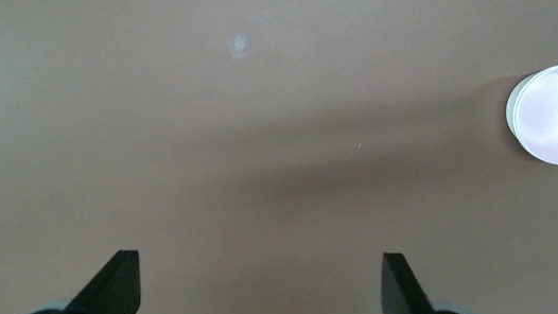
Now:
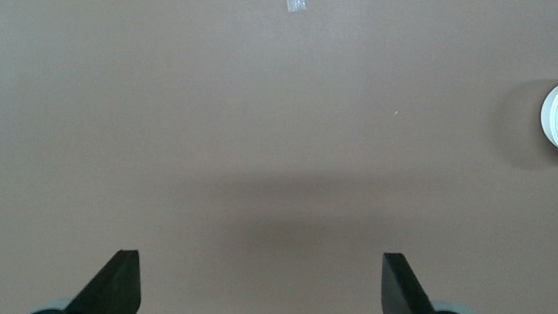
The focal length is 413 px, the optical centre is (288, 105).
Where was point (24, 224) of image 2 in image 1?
[8, 305]
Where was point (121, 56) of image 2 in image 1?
[73, 128]
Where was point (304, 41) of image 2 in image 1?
[256, 87]
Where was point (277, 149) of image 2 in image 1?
[246, 198]
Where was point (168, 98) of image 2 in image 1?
[128, 163]
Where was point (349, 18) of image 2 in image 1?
[298, 57]
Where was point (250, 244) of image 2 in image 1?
[235, 294]
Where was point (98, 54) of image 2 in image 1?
[49, 129]
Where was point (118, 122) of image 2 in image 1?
[82, 194]
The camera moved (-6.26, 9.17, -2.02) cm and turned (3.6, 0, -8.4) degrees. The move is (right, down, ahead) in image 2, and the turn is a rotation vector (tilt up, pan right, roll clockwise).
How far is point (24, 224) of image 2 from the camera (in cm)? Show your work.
Same point in image 1: (8, 305)
Lens distortion: small
Without the rotation = (8, 305) rotated by (-3.6, 0, 8.4) degrees = (-29, 293)
Shift in y = 293 - 224 = 69 px
Pixels from centre = 293 - 105 = 188 px
Depth = (focal length · move down - pixels from centre · move ahead) / shift = (413 · 9.17 - 188 · (-2.02)) / 69 = (3787.21 - (-379.76)) / 69 = 4166.97 / 69 = 60.4 cm
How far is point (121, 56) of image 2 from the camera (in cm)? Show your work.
Same point in image 1: (73, 128)
Lens distortion: small
Without the rotation = (73, 128) rotated by (-3.6, 0, 8.4) degrees = (69, 122)
Shift in y = 122 - 56 = 66 px
Pixels from centre = 122 - 105 = 17 px
Depth = (focal length · move down - pixels from centre · move ahead) / shift = (413 · 9.17 - 17 · (-2.02)) / 66 = (3787.21 - (-34.34)) / 66 = 3821.55 / 66 = 57.9 cm
